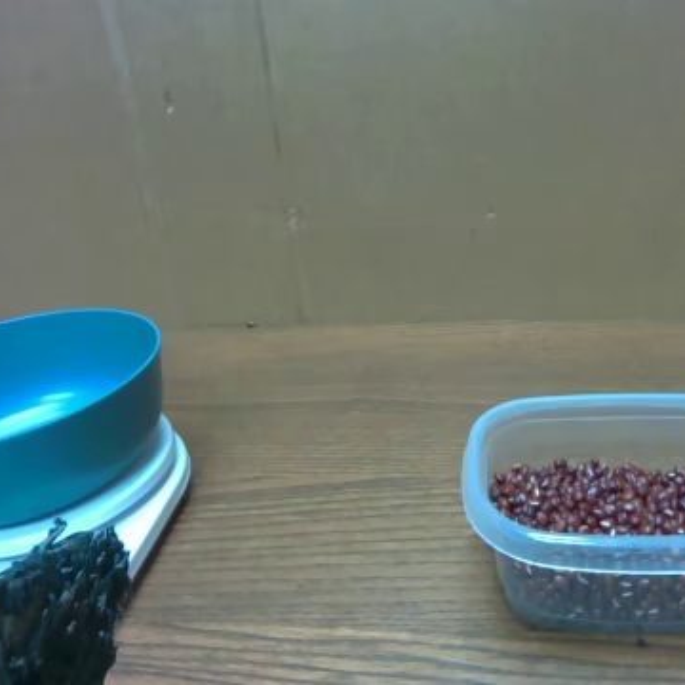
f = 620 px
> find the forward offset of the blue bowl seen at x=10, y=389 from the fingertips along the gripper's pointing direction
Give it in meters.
0.291 m
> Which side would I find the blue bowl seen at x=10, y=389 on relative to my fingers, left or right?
left
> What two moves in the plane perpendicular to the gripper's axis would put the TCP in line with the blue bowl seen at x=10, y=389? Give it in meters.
left 0.288 m, then down 0.133 m
